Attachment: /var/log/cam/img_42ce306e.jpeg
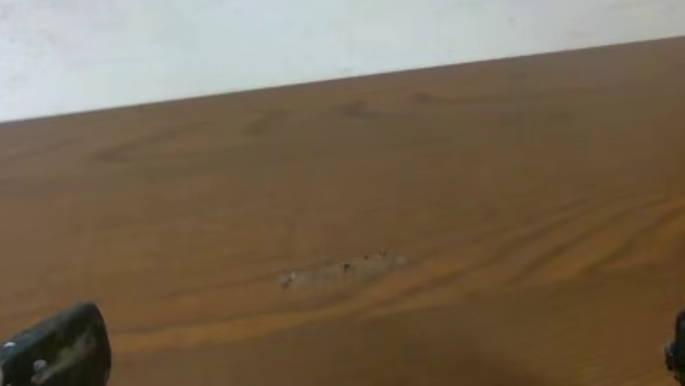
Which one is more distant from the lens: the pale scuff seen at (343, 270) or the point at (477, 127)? The point at (477, 127)
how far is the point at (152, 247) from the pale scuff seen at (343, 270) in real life 5.4 inches
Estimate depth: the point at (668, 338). 11.5 inches
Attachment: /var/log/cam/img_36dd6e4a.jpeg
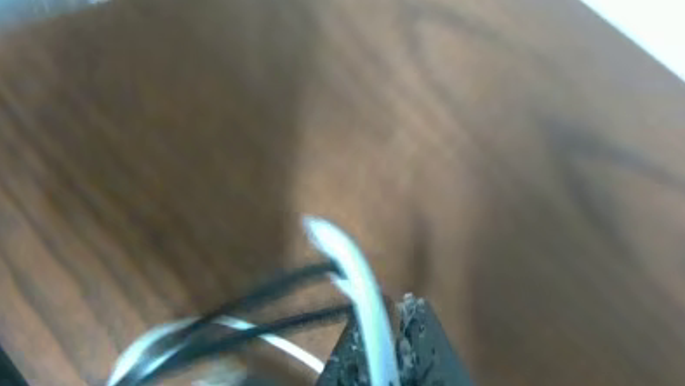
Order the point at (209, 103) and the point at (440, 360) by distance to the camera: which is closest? The point at (440, 360)
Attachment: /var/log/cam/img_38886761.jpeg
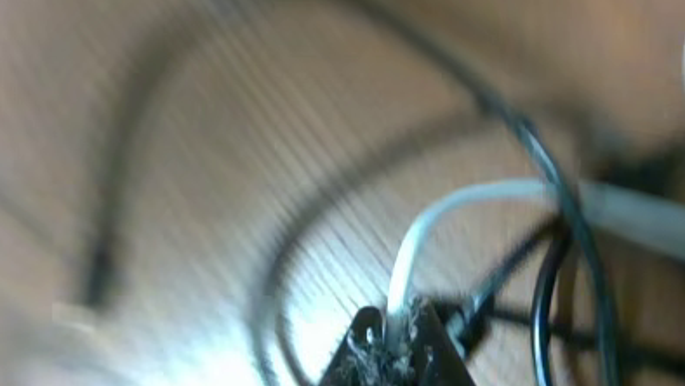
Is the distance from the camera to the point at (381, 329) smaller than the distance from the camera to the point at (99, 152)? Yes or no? Yes
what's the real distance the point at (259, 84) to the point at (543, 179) 3.8 inches
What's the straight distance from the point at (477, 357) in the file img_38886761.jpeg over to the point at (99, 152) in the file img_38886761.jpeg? 5.8 inches
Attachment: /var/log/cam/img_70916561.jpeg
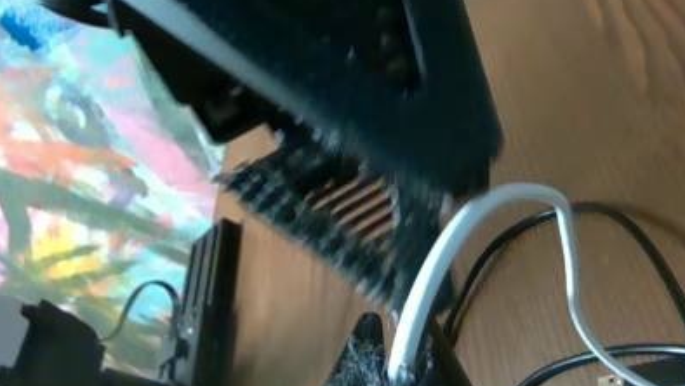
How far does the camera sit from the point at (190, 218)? 45.6 inches
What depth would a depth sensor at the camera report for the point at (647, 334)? 9.0 inches
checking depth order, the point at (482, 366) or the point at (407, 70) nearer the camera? The point at (407, 70)
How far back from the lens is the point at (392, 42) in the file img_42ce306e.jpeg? 23.5 inches
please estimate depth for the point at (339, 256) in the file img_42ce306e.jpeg 14.7 inches
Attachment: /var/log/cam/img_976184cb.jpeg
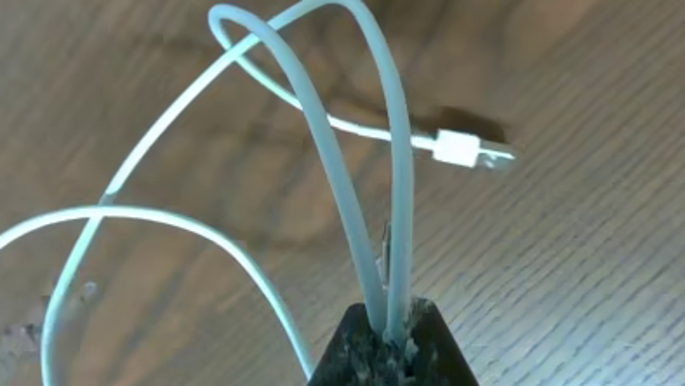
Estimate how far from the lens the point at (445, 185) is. 8.0 inches
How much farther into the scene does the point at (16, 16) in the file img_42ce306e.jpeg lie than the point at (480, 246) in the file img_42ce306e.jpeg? 6.5 inches
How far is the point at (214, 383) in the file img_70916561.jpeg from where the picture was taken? 18.7 inches
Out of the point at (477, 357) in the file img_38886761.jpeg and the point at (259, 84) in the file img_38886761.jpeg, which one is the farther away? The point at (259, 84) in the file img_38886761.jpeg
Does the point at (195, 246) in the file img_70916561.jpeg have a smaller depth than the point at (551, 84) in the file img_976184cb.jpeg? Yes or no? No
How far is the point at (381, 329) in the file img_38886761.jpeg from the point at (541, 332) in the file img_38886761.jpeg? 3.5 inches
